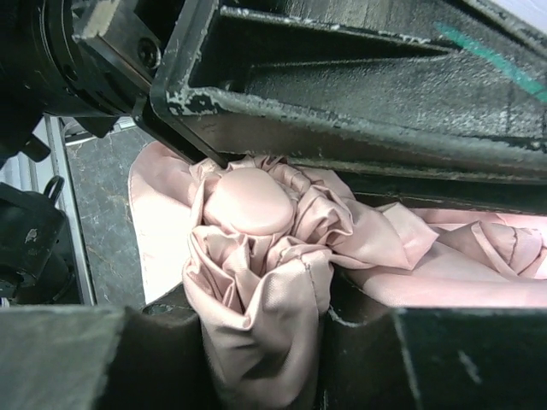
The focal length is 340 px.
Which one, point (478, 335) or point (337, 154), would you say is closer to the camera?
point (478, 335)

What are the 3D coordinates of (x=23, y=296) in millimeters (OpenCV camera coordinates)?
(-262, 95, 348)

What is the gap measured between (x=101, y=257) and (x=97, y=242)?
0.02 metres

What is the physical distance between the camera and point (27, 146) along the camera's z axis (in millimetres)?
164

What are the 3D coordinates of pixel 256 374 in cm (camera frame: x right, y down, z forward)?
(-0.3, 3.6, 7.2)

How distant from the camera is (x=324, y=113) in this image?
0.200 ft

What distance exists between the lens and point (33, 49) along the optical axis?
0.13 metres

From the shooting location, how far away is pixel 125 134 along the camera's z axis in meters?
0.55

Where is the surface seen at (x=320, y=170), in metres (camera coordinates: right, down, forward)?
(0.013, -0.010, 0.091)

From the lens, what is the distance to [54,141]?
52.1 centimetres

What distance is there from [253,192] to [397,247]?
4.1 centimetres

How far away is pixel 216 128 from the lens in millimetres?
73

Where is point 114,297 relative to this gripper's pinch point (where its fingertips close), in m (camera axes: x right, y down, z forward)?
(-0.186, 0.092, 0.249)

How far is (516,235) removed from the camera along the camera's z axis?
0.358ft

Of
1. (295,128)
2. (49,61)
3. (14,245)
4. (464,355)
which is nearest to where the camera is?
(464,355)

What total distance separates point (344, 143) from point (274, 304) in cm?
3.6

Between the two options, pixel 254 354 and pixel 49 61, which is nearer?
pixel 254 354

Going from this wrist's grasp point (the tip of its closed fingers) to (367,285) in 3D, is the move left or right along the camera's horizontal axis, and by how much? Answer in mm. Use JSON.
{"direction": "right", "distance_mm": 28}

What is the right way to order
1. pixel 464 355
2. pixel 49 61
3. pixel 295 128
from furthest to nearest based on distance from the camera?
pixel 49 61 → pixel 295 128 → pixel 464 355

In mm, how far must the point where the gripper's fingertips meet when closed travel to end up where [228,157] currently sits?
64

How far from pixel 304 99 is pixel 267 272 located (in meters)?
0.04

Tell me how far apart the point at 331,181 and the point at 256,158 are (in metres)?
0.02

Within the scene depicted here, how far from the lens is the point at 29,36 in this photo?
0.13m

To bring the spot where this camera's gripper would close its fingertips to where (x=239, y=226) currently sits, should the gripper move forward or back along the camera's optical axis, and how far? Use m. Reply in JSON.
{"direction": "back", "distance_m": 0.069}

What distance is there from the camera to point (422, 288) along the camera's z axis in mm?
83

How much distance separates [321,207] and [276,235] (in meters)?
0.01
